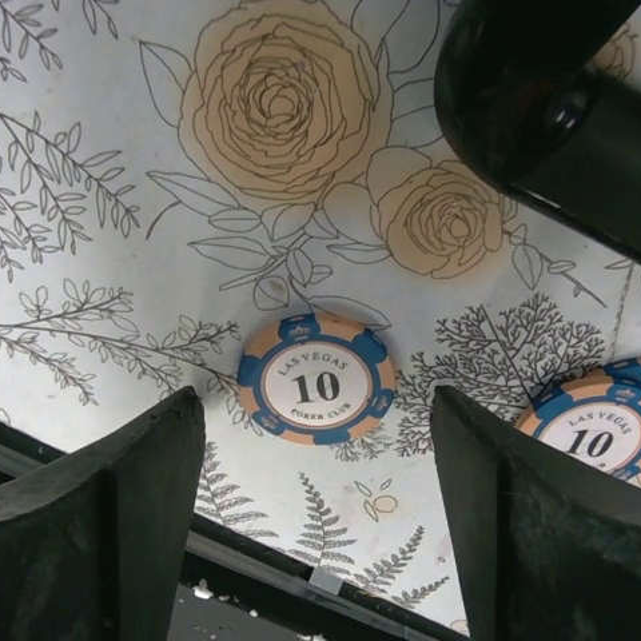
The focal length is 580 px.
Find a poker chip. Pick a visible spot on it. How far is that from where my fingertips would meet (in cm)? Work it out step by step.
Where the fingertips would meet: at (317, 398), depth ≈ 14.9 cm
Poker chip: at (317, 383), depth ≈ 14.6 cm
Forward = object depth - fingertip depth = 14.6 - 14.9 = -0.3 cm
Right of the fingertips ≈ 0.0 cm
Down from the fingertips ≈ -0.4 cm
Total distance = √(forward² + right² + down²) = √((-0.3)² + 0.0² + (-0.4)²) = 0.5 cm
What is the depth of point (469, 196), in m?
0.122
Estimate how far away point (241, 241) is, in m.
0.128
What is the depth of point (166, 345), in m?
0.143
